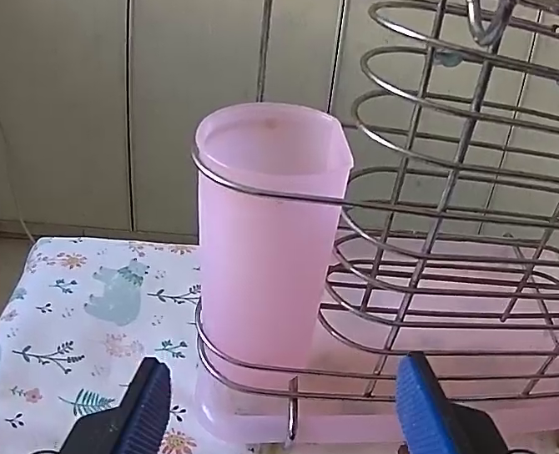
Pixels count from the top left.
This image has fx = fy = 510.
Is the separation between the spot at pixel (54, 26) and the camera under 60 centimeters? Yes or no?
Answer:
no
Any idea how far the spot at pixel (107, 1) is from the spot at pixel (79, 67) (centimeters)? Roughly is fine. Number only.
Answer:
14
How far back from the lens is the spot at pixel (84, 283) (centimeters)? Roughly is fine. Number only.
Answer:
34
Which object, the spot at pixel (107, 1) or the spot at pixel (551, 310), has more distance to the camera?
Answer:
spot at pixel (107, 1)
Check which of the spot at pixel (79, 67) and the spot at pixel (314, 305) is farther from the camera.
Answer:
spot at pixel (79, 67)
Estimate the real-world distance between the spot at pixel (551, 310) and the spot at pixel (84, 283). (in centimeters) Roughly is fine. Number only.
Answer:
32
